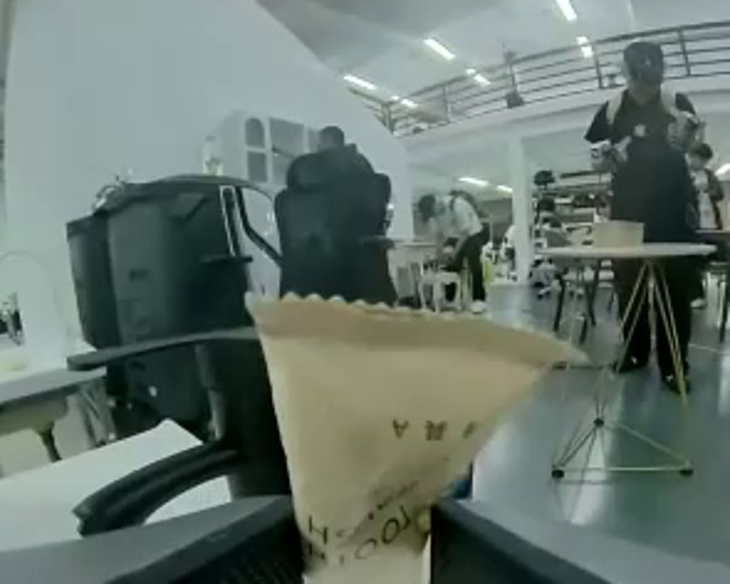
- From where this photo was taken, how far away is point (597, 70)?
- The depth is 4.64 m.
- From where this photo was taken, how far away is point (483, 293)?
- The depth is 3.92 m.
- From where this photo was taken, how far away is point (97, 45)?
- The depth is 1.89 m.
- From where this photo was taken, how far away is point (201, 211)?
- The depth is 1.35 m.
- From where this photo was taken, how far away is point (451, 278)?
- The depth is 3.81 m.
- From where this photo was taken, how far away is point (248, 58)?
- The depth is 2.87 m.
